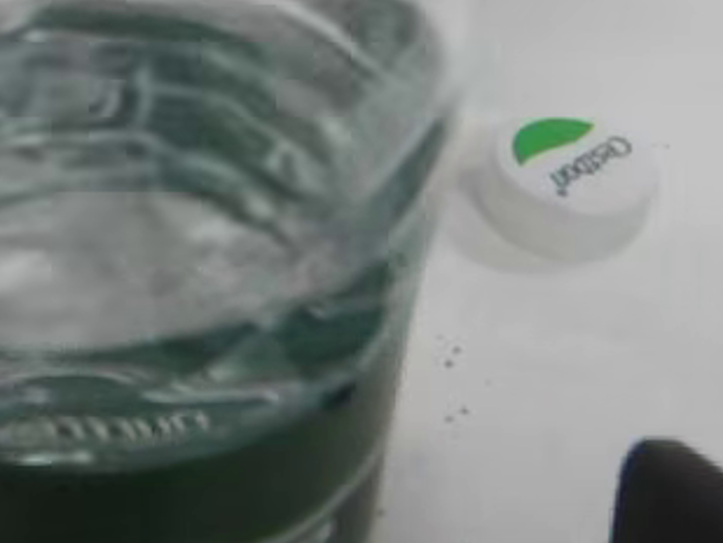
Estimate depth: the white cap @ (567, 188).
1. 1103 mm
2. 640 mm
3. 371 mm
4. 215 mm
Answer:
4
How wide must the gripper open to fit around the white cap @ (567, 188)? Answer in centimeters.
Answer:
3.0 cm.
